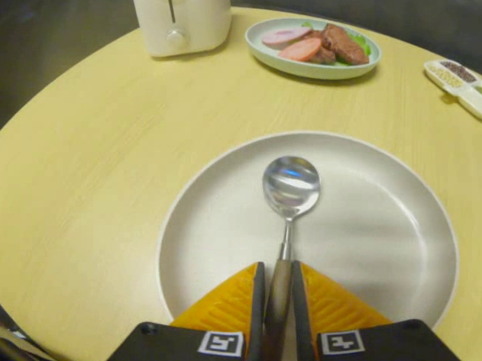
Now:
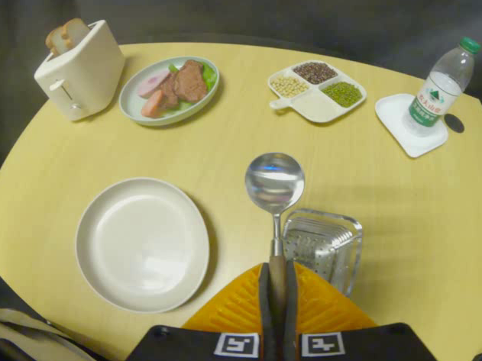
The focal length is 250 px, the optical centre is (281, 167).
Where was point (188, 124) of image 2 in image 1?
[349, 85]
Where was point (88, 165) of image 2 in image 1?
[183, 109]
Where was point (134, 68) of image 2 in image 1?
[248, 21]
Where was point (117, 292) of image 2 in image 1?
hidden
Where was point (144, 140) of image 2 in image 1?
[289, 92]
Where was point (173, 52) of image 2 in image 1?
[291, 19]
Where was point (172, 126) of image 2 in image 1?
[328, 83]
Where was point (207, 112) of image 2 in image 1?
[369, 79]
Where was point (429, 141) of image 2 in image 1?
out of view
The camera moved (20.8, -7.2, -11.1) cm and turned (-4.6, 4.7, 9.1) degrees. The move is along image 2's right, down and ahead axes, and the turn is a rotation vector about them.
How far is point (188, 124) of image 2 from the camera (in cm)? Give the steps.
In image 1: (349, 85)
Lens distortion: too large to triangulate
Depth by eye ≈ 41.5 cm
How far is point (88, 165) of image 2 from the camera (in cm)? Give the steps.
In image 1: (183, 109)
Lens distortion: too large to triangulate
Depth by eye ≈ 35.8 cm
